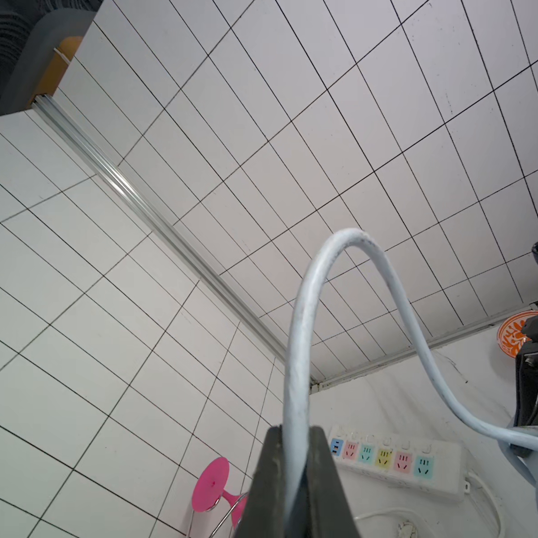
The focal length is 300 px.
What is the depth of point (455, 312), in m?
0.745
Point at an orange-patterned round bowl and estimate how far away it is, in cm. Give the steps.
Location: (511, 339)
Edge pixels: (501, 349), (532, 310)
Apparent size = sqrt((532 - 501)^2 + (349 - 310)^2) = 50 px
Real size ≈ 9.4 cm
Distance from the camera = focal length * real size / apparent size = 300 * 9.4 / 50 = 56.4 cm
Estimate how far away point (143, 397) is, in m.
0.551
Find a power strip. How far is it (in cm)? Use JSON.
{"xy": [416, 462], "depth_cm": 55.2}
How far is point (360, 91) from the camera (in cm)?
51.9
